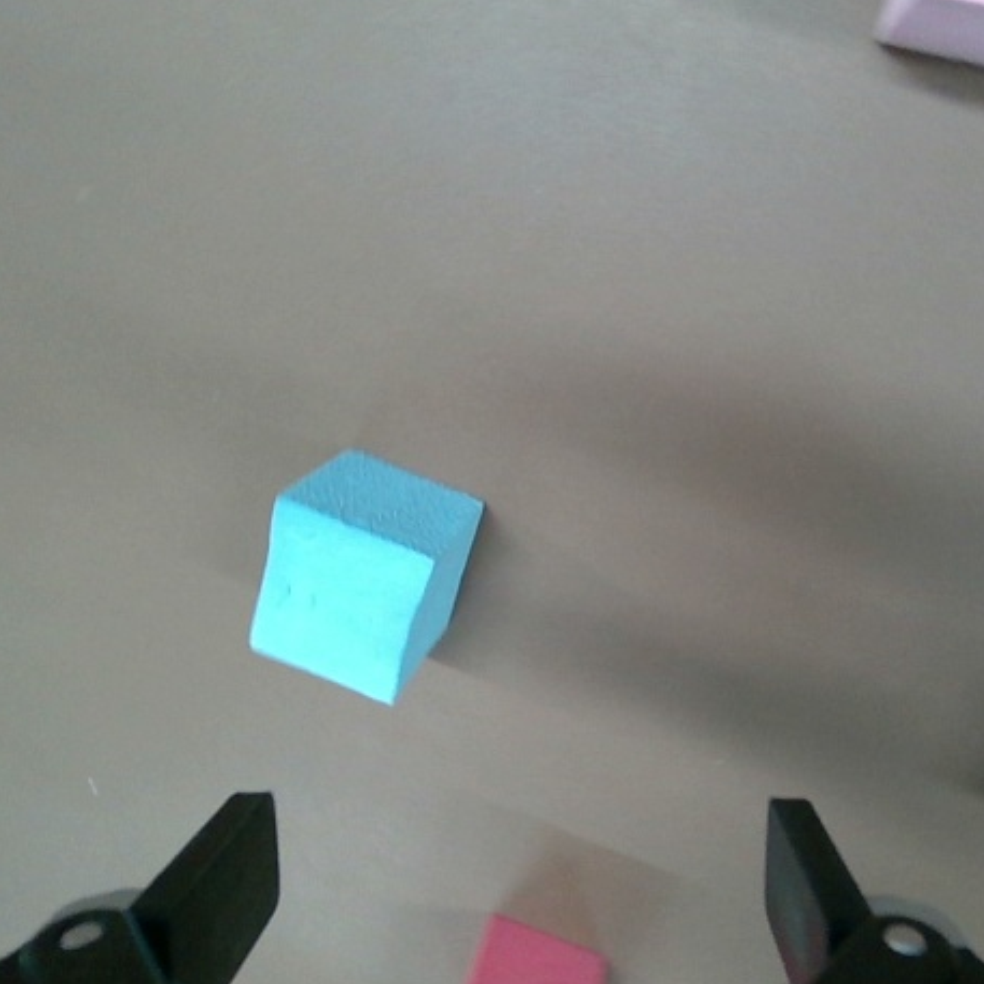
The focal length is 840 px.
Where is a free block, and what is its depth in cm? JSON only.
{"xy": [371, 541], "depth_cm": 28.3}
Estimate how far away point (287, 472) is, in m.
0.347
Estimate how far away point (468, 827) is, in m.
0.394
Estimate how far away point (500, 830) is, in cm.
39.1
